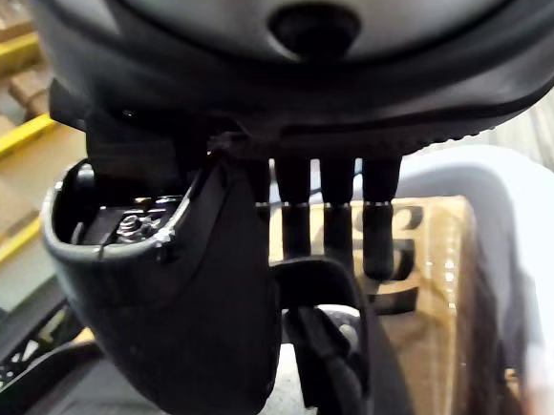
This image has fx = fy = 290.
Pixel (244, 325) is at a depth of 6.9 centimetres.
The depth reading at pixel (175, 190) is 6.2 centimetres.
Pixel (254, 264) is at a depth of 7.4 centimetres.
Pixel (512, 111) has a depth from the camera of 6.0 centimetres.
